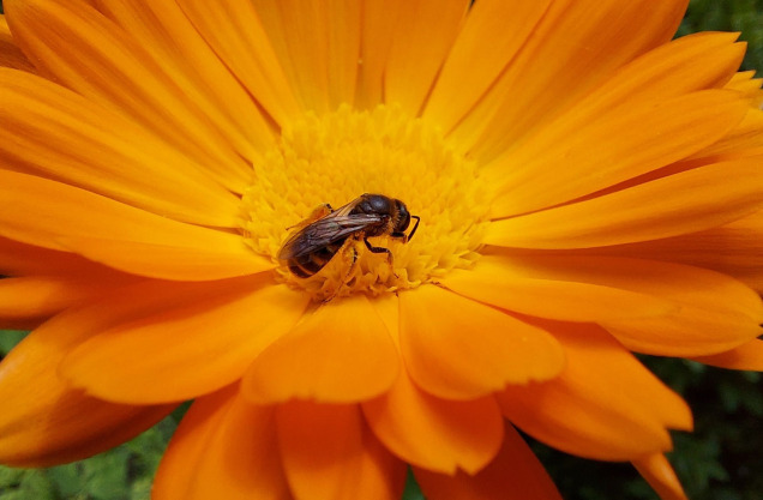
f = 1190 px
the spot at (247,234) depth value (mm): 87
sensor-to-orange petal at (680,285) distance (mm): 72
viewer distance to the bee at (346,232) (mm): 79
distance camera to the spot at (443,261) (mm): 85
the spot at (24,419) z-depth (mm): 67
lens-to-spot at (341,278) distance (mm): 81
